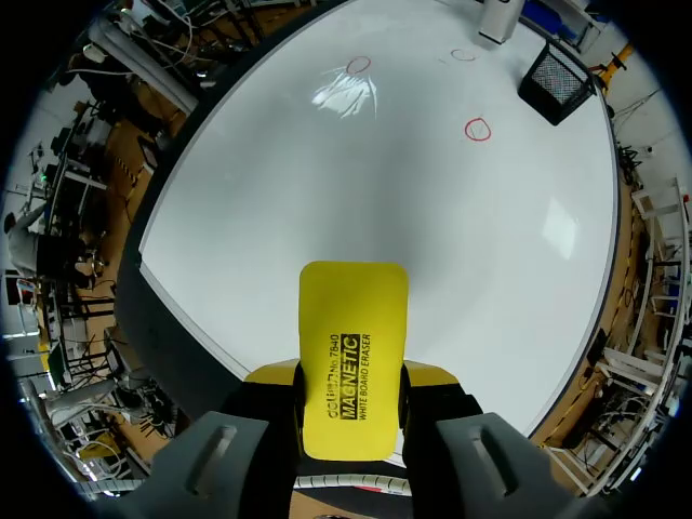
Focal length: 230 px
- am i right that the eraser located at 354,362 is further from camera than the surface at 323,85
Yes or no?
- No.
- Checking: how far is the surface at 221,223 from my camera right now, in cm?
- 20.9 centimetres.
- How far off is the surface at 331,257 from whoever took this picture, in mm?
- 195 millimetres.
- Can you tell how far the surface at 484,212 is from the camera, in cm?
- 18.1 centimetres.
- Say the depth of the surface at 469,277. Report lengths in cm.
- 18.1 centimetres.
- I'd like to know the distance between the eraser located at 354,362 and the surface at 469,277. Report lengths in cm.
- 14.1 centimetres.
